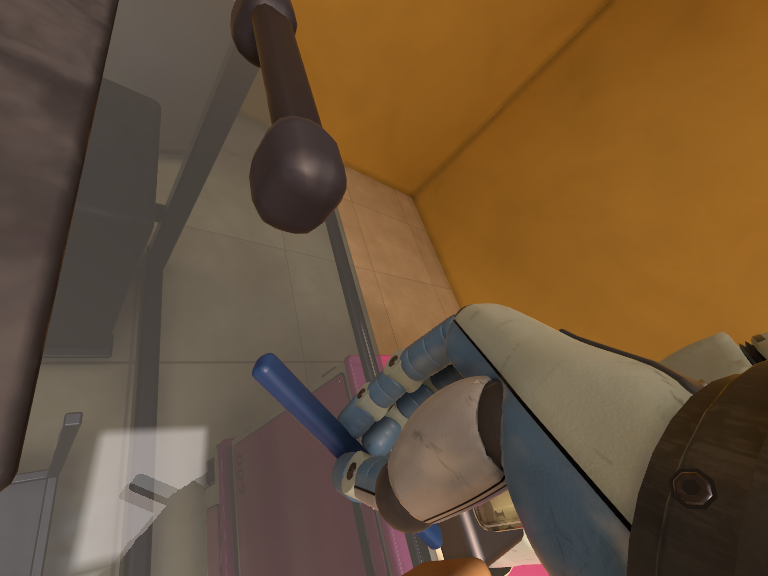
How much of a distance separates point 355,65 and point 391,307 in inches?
46.12

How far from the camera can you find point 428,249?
7.343 ft

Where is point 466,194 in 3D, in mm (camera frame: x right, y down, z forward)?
(526, -596, 2164)

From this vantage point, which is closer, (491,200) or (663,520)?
(663,520)

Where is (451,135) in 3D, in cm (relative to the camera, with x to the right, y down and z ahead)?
(42.5, -96.0, 213.6)

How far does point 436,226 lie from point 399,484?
2300mm

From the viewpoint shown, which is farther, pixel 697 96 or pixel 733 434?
pixel 697 96

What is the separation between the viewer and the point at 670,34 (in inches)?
58.60

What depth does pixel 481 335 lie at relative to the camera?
9.3cm

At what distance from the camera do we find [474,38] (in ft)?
5.47

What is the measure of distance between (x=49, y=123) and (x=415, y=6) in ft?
5.71

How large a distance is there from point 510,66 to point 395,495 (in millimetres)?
2271

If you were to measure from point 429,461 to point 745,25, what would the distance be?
2140mm

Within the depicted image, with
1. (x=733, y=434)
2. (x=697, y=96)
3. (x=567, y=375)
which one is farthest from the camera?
(x=697, y=96)

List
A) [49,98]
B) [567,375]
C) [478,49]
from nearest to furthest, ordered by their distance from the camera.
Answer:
1. [567,375]
2. [49,98]
3. [478,49]

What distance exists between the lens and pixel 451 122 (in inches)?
80.80

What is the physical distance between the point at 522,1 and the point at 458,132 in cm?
67.9

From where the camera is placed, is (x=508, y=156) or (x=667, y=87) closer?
(x=667, y=87)

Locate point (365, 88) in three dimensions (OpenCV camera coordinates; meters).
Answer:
(-0.094, -1.018, 1.731)

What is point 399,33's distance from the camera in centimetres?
155.8

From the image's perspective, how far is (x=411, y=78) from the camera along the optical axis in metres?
1.75

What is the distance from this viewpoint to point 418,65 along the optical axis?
1.71 metres

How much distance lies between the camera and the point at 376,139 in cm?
200.9
